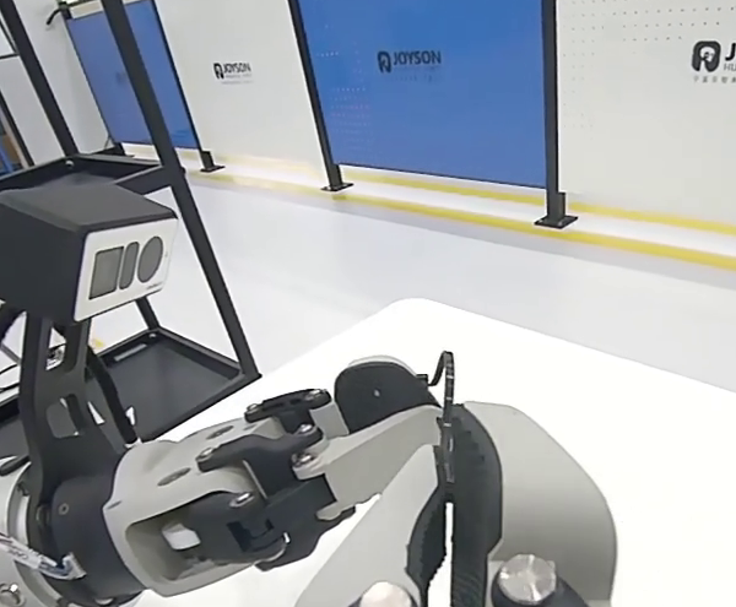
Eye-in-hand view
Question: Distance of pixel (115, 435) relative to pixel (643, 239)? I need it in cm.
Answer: Approx. 238 cm

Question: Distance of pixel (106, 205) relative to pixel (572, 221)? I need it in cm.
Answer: Approx. 261 cm

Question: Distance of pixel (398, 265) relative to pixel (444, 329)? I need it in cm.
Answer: Approx. 192 cm

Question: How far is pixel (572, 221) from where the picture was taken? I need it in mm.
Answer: Approx. 2632 mm

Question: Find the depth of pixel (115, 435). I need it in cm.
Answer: Approx. 28 cm

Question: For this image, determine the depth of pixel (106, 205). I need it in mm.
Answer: Approx. 230 mm

